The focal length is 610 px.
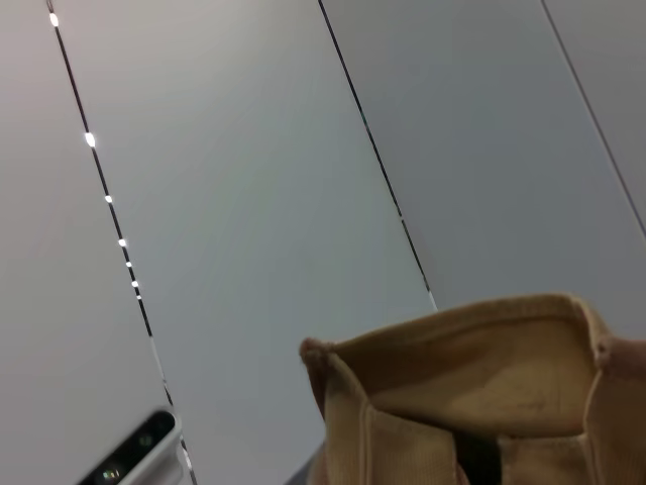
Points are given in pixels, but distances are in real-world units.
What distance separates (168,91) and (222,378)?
414 millimetres

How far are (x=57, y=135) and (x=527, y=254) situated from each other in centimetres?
63.4

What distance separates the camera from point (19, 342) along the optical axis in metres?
0.77

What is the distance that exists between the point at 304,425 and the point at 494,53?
0.55 metres

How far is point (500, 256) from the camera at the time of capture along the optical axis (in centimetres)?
80.3

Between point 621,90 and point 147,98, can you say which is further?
point 147,98

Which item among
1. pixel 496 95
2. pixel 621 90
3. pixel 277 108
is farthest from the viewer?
pixel 277 108

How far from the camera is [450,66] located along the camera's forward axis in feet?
2.61

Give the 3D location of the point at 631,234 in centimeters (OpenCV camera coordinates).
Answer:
(31.5, -0.9, 64.6)

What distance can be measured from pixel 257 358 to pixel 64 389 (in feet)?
0.81

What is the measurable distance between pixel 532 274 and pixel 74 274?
1.919ft

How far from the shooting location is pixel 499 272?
813 millimetres

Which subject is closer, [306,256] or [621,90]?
[621,90]

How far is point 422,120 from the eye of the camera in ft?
2.82

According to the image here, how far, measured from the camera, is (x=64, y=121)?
83.4 cm

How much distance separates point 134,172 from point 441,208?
43.2cm

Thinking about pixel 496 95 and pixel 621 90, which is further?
pixel 496 95

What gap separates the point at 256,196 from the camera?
89.1 centimetres

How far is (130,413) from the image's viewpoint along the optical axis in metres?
0.79

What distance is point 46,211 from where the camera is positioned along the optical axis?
2.640 feet

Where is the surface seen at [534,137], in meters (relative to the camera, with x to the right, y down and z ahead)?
(0.238, -0.123, 0.715)

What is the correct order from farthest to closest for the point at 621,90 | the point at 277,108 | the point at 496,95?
the point at 277,108 > the point at 496,95 > the point at 621,90

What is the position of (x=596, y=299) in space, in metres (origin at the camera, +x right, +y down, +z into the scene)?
(0.301, 0.063, 0.697)
